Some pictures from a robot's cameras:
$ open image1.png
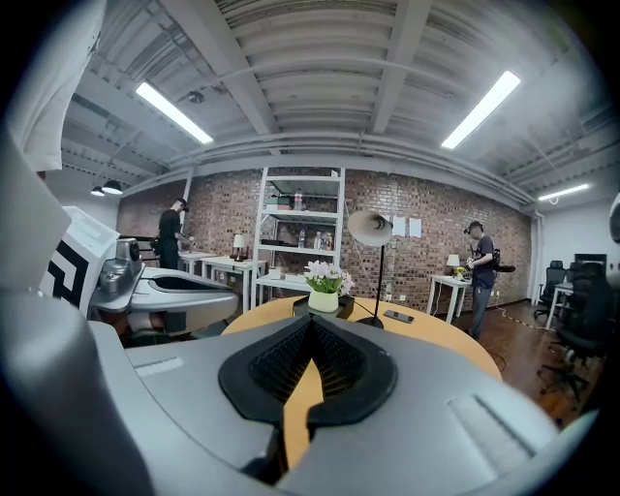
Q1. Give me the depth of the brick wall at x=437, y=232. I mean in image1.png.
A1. Roughly 6.3 feet

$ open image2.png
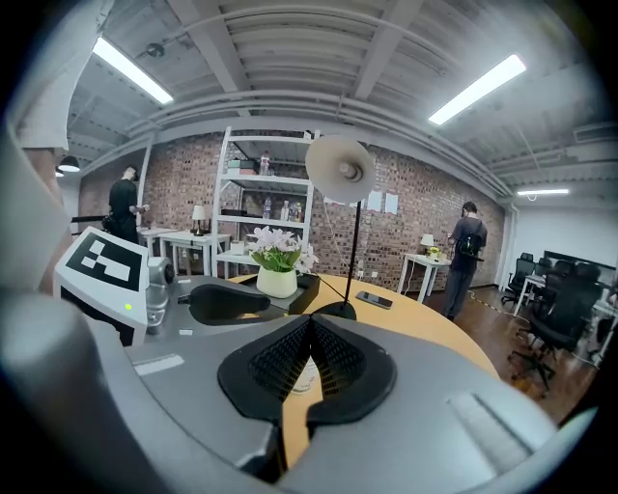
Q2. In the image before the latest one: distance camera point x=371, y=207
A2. Roughly 6.8 feet

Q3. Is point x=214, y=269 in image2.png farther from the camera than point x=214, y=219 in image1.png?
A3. No

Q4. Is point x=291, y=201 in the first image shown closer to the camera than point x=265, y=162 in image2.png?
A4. No

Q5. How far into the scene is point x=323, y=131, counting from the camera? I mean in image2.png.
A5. Roughly 5.9 feet

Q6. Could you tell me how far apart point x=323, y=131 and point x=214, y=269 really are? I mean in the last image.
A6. Roughly 7.5 feet

